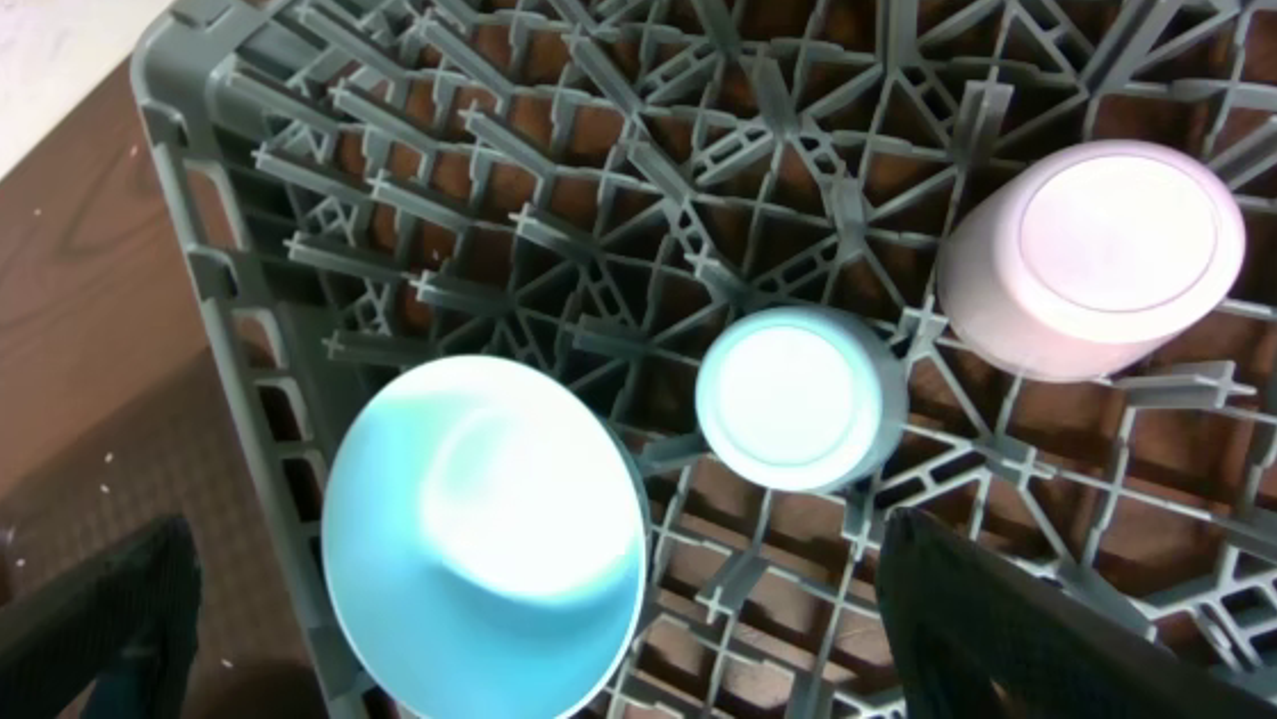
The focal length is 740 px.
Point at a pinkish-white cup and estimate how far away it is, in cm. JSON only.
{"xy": [1091, 259], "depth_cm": 20.1}
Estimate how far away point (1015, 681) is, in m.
0.06
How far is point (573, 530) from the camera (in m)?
0.27
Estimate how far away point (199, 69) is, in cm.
42.4
